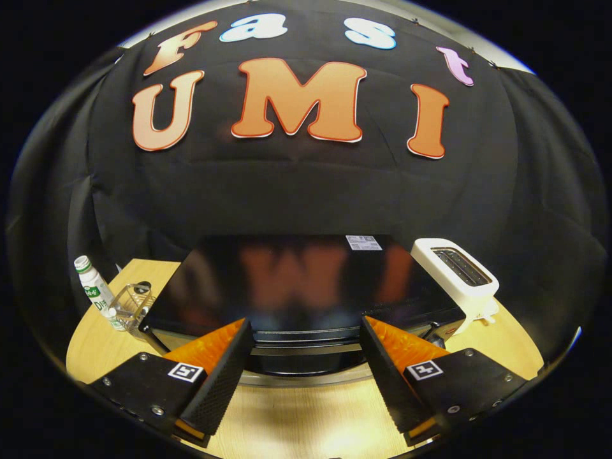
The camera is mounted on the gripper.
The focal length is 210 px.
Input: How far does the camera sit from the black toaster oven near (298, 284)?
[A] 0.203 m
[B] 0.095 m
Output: [A]
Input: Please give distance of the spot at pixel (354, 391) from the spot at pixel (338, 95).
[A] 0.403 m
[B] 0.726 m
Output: [B]
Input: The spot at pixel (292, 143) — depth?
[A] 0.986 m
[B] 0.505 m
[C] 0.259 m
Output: [B]
